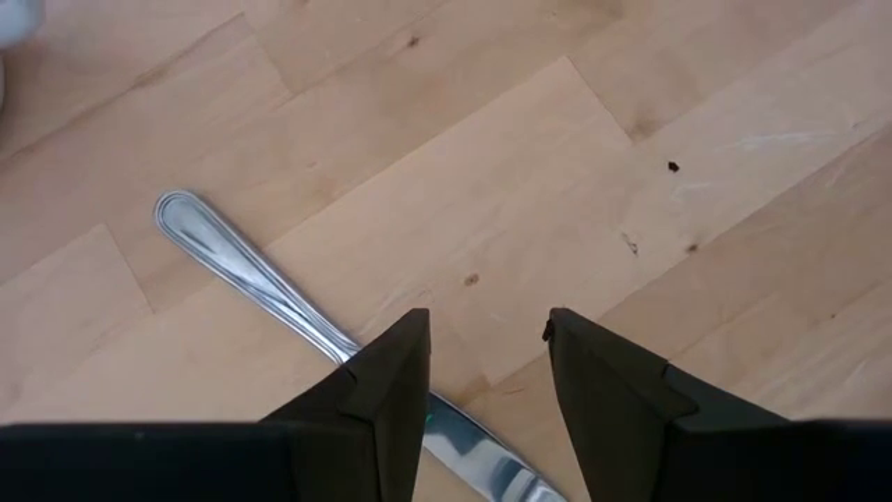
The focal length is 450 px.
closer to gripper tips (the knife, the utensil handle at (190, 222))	knife
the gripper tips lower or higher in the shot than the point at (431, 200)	lower
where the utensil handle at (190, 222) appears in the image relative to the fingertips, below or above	above
